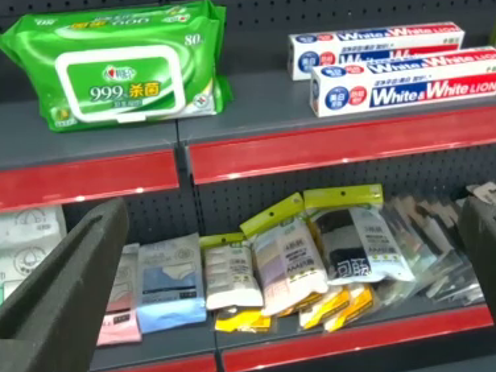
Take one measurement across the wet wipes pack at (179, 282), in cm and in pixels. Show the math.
Physical span: about 10.6 cm
Edges: (141, 286), (201, 280)
Span in pixels = sqrt((201 - 141)^2 + (286 - 280)^2) = 60 px
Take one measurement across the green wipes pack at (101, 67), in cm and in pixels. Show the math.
Physical span: about 18.1 cm
Edges: (28, 74), (217, 57)
Span in pixels = sqrt((217 - 28)^2 + (74 - 57)^2) = 190 px
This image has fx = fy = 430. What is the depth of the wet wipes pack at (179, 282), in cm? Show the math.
Distance = focal length * physical span / span in pixels = 430 * 10.6 / 60 = 76.0 cm
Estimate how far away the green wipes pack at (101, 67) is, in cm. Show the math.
Distance = focal length * physical span / span in pixels = 430 * 18.1 / 190 = 41.0 cm
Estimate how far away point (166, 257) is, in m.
0.808
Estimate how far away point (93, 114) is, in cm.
44.3
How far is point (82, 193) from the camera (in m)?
0.437
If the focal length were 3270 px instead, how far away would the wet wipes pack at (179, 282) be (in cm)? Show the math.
Distance = focal length * physical span / span in pixels = 3270 * 10.6 / 60 = 577.7 cm
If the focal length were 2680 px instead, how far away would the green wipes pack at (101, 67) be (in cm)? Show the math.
Distance = focal length * physical span / span in pixels = 2680 * 18.1 / 190 = 255.3 cm
